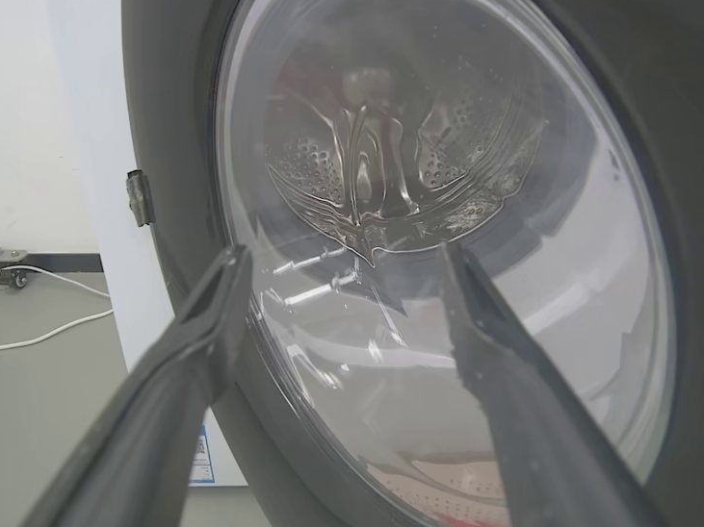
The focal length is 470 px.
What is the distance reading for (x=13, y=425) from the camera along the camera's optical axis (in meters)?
0.761

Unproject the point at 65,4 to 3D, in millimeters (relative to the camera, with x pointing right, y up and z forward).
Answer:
(-222, 201, 347)

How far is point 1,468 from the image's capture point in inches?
27.28

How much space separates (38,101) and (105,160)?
71.5 cm

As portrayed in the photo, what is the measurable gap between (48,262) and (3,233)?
11.5 cm

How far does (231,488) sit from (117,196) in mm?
443

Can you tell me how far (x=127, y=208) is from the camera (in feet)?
1.412

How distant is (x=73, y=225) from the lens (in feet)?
3.549

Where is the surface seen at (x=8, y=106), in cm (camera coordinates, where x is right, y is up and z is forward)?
(-70.7, 32.3, 93.5)

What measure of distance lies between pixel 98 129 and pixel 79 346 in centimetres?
67.5

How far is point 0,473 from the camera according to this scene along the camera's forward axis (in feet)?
2.247

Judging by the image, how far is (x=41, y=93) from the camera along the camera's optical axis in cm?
92.4

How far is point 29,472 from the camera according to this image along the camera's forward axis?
2.265ft

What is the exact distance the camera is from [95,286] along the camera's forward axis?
3.584 ft

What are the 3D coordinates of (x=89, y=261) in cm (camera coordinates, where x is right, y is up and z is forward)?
(-63.0, 0.6, 113.0)

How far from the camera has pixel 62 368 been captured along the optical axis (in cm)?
87.0
